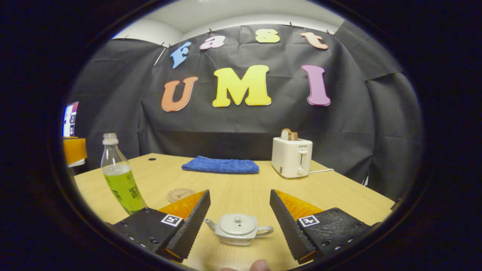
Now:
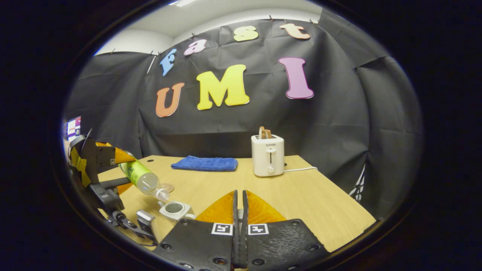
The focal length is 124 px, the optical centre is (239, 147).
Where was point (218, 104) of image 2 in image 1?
[237, 102]
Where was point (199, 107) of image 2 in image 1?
[214, 104]
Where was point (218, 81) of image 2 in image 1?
[239, 79]
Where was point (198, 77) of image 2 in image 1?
[216, 73]
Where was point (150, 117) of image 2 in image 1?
[153, 110]
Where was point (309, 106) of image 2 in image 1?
[326, 113]
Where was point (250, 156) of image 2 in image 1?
[269, 158]
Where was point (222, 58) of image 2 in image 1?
[243, 56]
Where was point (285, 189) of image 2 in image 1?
[318, 188]
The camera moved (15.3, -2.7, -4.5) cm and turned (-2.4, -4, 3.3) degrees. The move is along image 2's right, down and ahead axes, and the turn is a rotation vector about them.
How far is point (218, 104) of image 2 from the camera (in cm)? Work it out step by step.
Same point in image 1: (237, 102)
Lens distortion: too large to triangulate
Depth by eye ≈ 74.1 cm
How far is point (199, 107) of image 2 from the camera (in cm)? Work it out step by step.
Same point in image 1: (214, 104)
Lens distortion: too large to triangulate
Depth by eye ≈ 78.7 cm
